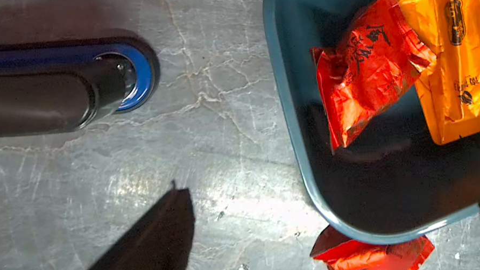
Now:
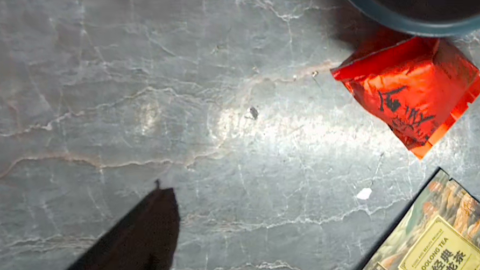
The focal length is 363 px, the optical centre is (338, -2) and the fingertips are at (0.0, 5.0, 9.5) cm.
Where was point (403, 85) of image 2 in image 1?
[364, 268]
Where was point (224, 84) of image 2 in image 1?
[223, 244]
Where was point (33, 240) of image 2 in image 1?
out of view
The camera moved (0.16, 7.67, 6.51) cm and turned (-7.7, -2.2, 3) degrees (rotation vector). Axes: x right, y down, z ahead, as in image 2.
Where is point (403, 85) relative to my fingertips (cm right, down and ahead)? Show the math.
Same point in image 1: (364, 268)
Lens distortion: small, but non-square pixels can throw off triangulation
Depth ≈ 15.2 cm
Right of the camera ≈ 2.7 cm
Down from the camera ≈ 3.4 cm
From the fingertips = (right, down, depth) - fingertips = (2.7, 3.4, 15.2) - (0.0, 5.0, 9.5) = (2.7, -1.6, 5.7) cm
Between the fingers? no
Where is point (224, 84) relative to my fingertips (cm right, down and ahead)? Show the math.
Same point in image 1: (223, 244)
Lens distortion: small, but non-square pixels can throw off triangulation
Depth ≈ 18.8 cm
Right of the camera ≈ -5.9 cm
Down from the camera ≈ 4.1 cm
From the fingertips = (right, down, depth) - fingertips = (-5.9, 4.1, 18.8) - (0.0, 5.0, 9.5) = (-5.9, -0.9, 9.3) cm
Between the fingers? no
